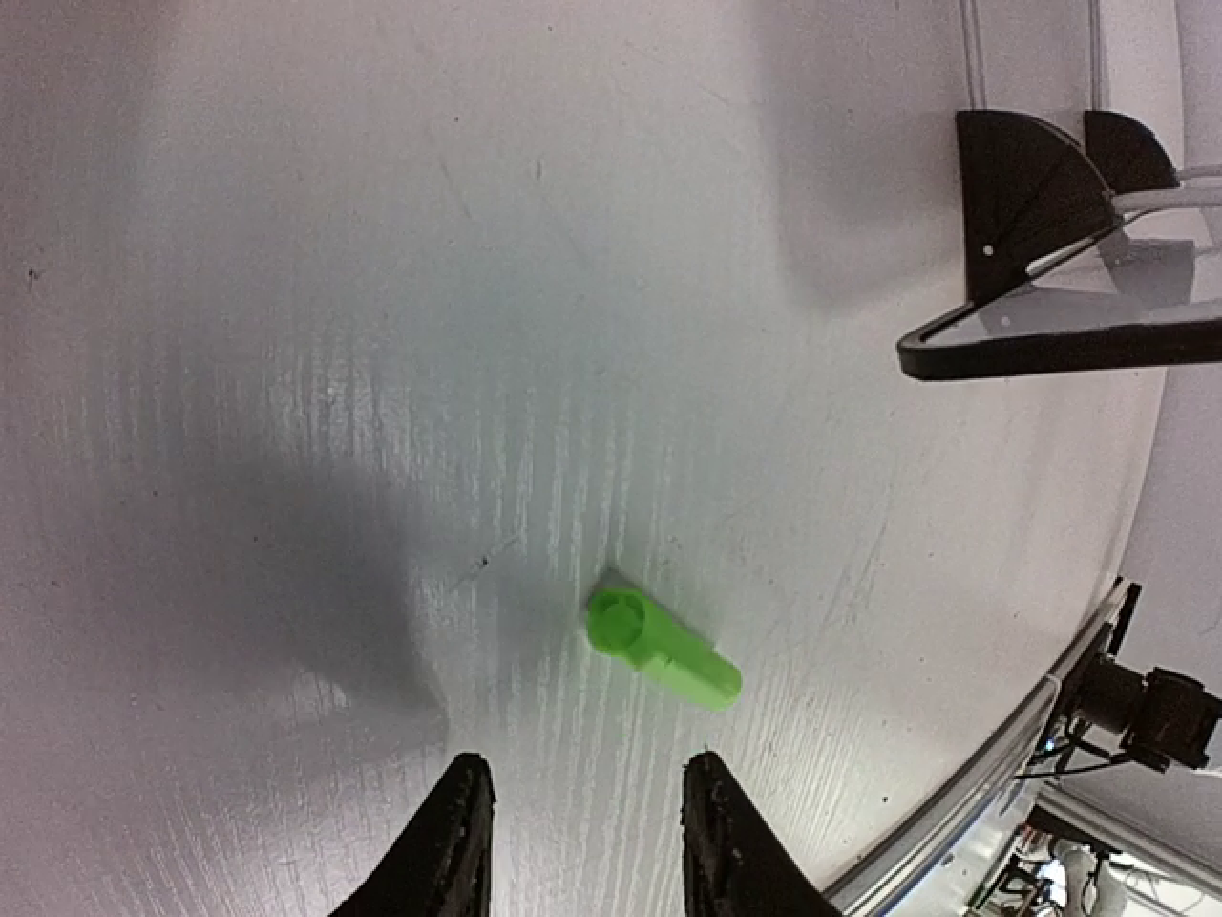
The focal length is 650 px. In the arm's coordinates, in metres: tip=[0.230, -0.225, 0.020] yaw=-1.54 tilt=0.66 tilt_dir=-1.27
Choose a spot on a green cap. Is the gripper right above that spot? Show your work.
Green cap: pixel (631, 629)
Going straight down, the gripper lands at: (522, 705)
Offset right in the picture ≈ 0.017 m
Offset up in the picture ≈ 0.013 m
Picture right, in the arm's axes = (cos(yaw), sin(yaw)) = (cos(-1.54), sin(-1.54)) = (0.031, -1.000)
Picture up, in the arm's axes = (-sin(yaw), cos(yaw)) = (1.000, 0.031)
Move = offset right * picture right + offset up * picture up = 0.017 * (0.031, -1.000) + 0.013 * (1.000, 0.031) = (0.014, -0.017) m
New position = tip + move = (0.230, -0.225) + (0.014, -0.017) = (0.244, -0.242) m
Distance to move = sqrt(0.014^2 + (-0.017)^2) = 0.022 m
Lined up (within 0.02 m)? 0.022 >= 0.02, so no
